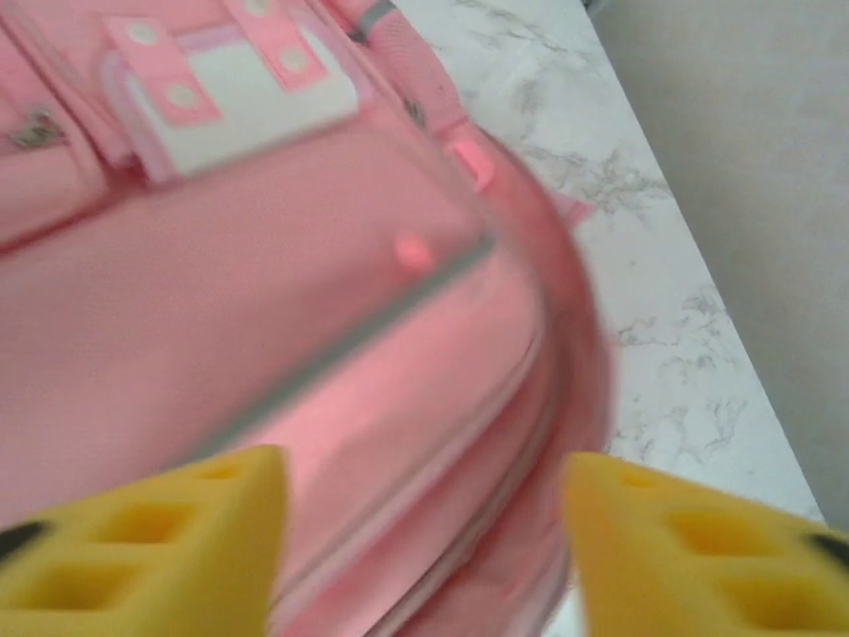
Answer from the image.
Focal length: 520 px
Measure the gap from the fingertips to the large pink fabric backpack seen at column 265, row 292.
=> Around 141 mm to the large pink fabric backpack seen at column 265, row 292.
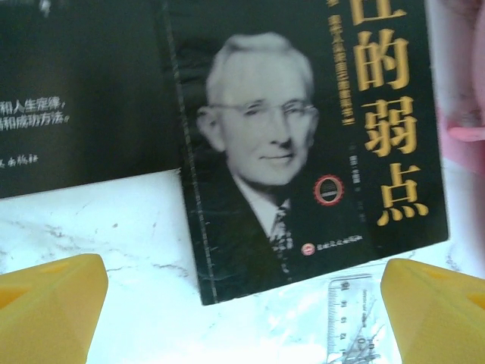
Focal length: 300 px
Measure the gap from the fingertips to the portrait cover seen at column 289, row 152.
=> Around 73 mm to the portrait cover seen at column 289, row 152.
